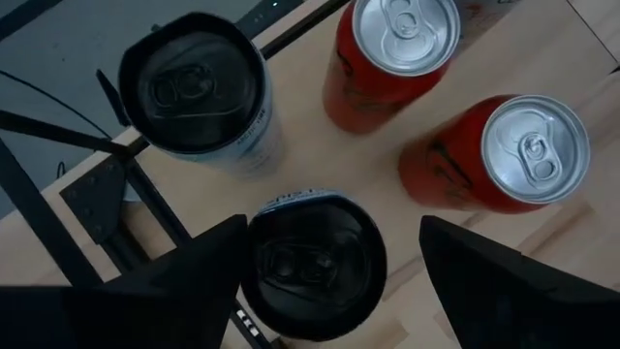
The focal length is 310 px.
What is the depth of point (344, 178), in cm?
27.2
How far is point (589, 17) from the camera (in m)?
0.335
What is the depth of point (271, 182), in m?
0.270
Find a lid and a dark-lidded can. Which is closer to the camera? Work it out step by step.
Lid: at (535, 137), depth ≈ 15.2 cm
Dark-lidded can: at (195, 82), depth ≈ 11.5 cm
Comparison: 11.5 < 15.2
Answer: dark-lidded can
